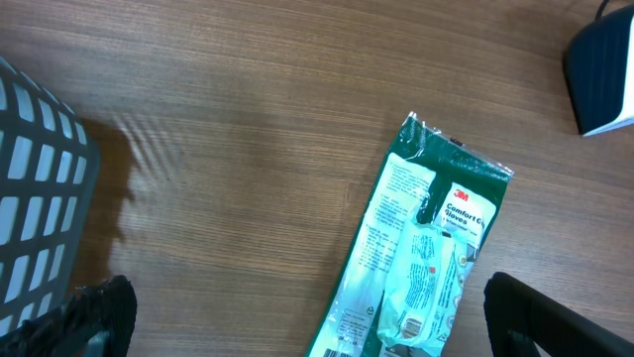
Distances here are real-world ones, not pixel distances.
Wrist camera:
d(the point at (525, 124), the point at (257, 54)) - 307mm
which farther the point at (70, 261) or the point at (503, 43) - The point at (503, 43)
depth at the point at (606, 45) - 316mm
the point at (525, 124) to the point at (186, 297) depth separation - 67mm
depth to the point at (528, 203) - 355mm
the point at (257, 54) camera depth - 324mm
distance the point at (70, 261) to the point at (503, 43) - 493mm
